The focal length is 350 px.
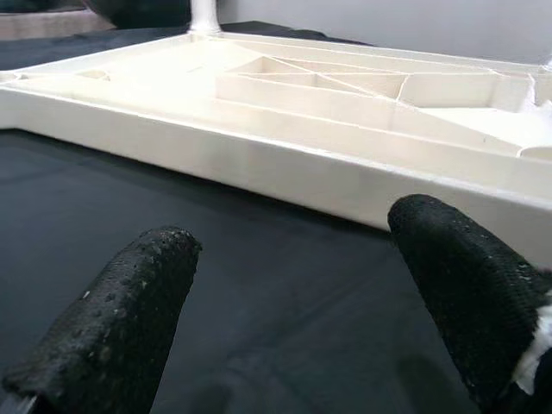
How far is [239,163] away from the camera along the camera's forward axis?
7.30 inches

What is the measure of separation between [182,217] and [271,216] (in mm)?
52

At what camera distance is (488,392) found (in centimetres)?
6.4

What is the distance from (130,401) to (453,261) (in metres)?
0.070

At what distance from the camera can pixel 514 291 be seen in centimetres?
6.0

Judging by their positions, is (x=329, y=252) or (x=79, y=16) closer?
(x=329, y=252)

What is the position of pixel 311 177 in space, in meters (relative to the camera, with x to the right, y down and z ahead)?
(0.017, -0.014, 0.170)

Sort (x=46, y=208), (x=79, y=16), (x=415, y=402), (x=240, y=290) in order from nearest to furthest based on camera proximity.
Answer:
1. (x=415, y=402)
2. (x=240, y=290)
3. (x=46, y=208)
4. (x=79, y=16)

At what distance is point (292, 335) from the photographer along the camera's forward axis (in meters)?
0.147

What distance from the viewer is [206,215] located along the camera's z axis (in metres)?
0.207

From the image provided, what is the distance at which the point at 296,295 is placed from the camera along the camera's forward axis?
16.2 cm

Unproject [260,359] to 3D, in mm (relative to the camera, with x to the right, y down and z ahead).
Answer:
(-6, 61, 137)

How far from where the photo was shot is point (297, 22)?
835mm

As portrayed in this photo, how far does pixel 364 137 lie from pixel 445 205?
10.9cm

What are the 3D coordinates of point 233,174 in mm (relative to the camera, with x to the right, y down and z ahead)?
(-24, -17, 191)

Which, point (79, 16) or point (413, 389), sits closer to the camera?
point (413, 389)

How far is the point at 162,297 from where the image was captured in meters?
0.076

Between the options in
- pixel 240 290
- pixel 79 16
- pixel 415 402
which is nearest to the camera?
pixel 415 402

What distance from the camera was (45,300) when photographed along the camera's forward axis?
15.5 centimetres

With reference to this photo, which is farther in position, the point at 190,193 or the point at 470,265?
the point at 190,193

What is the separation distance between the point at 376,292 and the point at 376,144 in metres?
0.079

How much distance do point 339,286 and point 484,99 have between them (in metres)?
0.263

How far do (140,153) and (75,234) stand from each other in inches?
2.34
